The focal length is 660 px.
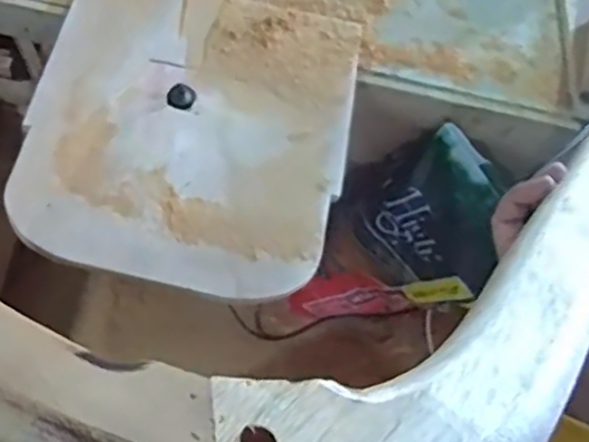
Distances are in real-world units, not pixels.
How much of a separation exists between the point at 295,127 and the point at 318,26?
207 millimetres

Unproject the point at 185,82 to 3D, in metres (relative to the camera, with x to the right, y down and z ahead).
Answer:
(-0.171, -0.211, 1.005)

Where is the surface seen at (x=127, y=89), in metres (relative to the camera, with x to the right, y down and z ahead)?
(-0.254, -0.199, 0.974)

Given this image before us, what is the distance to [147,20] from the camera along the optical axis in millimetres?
1045

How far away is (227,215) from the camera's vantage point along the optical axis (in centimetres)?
92.4

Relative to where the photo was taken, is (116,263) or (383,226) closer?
(116,263)

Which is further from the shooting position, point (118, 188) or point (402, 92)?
point (402, 92)

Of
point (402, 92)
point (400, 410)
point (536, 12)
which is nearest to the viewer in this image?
point (400, 410)

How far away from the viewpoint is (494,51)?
1.194 m

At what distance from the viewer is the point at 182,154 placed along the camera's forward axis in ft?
3.127

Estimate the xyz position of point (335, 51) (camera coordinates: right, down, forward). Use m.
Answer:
(0.055, -0.268, 1.099)

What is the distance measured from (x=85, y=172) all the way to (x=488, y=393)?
74.9 cm

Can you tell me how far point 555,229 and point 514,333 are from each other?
106 millimetres

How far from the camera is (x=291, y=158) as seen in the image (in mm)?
985

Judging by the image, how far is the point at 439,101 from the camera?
1.133 meters

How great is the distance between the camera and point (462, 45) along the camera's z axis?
119.6 cm

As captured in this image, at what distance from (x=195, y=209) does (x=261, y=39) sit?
1.086ft

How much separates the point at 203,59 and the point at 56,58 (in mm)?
226

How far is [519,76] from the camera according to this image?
1.174 m

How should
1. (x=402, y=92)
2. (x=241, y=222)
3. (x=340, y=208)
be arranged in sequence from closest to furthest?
(x=241, y=222) < (x=402, y=92) < (x=340, y=208)

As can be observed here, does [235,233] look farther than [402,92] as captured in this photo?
No

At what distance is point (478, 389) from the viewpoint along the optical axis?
0.242 metres

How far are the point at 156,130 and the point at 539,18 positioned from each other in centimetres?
68.3
